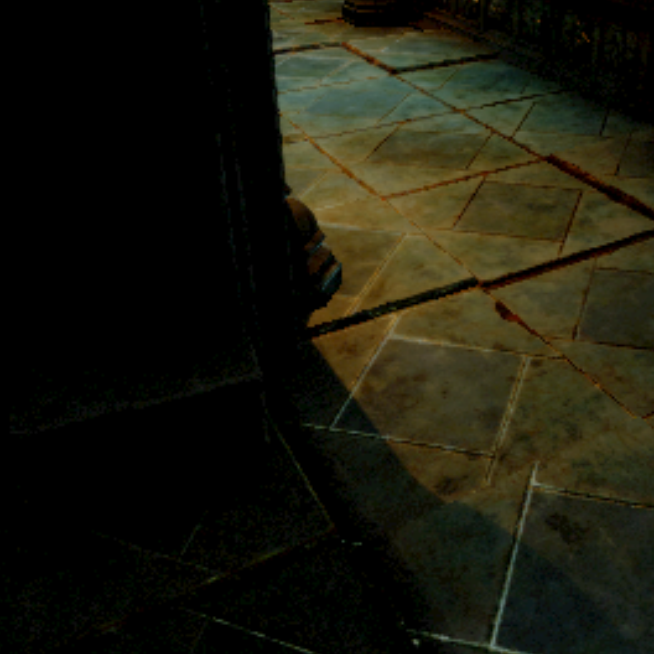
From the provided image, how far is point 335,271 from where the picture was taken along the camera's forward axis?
120 inches

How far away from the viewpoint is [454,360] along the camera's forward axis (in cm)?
272

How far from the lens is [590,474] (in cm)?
218

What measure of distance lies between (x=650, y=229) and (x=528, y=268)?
682mm

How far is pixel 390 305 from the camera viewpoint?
2.98m

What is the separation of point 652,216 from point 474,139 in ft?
4.18

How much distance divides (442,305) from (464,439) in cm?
73

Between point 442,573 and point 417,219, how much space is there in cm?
195

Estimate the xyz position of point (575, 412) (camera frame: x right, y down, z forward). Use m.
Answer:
(0.79, 0.27, 2.45)

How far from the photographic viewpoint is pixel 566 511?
2086 millimetres

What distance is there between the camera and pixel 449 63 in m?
5.62

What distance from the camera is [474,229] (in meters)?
3.49

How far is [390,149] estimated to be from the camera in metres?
4.32

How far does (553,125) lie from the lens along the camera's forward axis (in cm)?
450

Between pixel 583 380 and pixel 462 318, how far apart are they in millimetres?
536

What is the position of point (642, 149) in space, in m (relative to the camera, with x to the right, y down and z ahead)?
(1.72, -0.95, 4.01)

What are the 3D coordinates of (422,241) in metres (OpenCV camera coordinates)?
(0.42, -0.37, 3.35)
